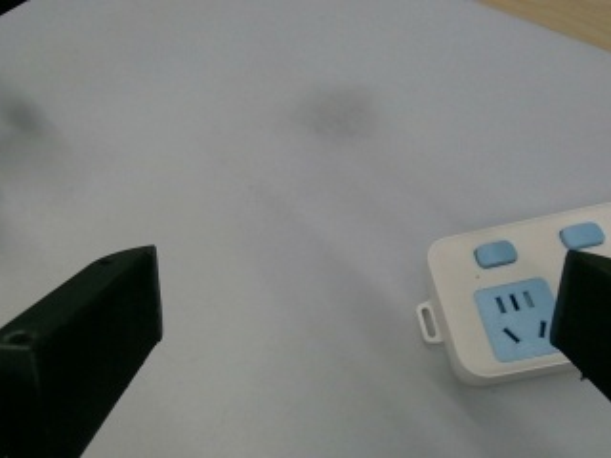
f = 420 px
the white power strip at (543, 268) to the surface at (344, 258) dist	10.3 cm
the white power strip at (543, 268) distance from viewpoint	19.3 cm
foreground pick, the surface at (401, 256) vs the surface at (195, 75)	The surface at (401, 256)
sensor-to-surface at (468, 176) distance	25.5 cm
